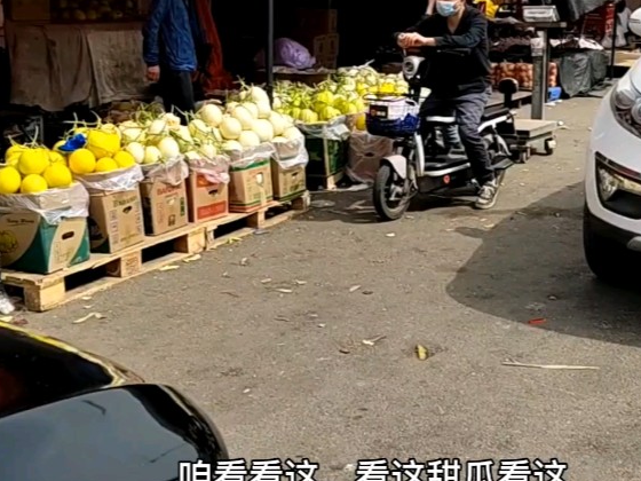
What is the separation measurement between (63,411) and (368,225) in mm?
5263

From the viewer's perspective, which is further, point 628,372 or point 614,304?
point 614,304

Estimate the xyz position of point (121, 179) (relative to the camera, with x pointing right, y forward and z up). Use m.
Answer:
(-1.16, 5.70, 0.36)

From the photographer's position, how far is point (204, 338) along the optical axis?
194 inches

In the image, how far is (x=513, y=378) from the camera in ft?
14.3

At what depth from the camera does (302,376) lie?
14.5ft

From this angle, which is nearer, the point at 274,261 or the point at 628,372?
the point at 628,372

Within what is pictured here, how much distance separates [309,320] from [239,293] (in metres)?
0.61

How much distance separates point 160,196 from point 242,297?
3.20 ft

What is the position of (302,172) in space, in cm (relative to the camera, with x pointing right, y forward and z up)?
(-13, 735, 51)

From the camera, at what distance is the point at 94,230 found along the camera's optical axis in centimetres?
571

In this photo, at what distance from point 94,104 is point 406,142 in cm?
352

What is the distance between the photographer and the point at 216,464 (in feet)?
6.59

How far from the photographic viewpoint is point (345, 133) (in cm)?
817

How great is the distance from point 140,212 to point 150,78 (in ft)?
6.26

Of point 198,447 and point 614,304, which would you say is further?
point 614,304

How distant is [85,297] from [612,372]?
9.46 feet

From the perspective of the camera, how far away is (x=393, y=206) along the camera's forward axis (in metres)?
7.14

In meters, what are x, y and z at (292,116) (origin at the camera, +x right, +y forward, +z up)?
(-0.23, 8.05, 1.02)

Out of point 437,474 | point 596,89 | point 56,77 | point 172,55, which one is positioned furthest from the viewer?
point 596,89

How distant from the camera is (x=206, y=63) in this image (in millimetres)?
9823

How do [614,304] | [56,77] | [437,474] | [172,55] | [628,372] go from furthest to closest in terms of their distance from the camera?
[56,77]
[172,55]
[614,304]
[628,372]
[437,474]

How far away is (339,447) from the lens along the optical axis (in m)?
3.76
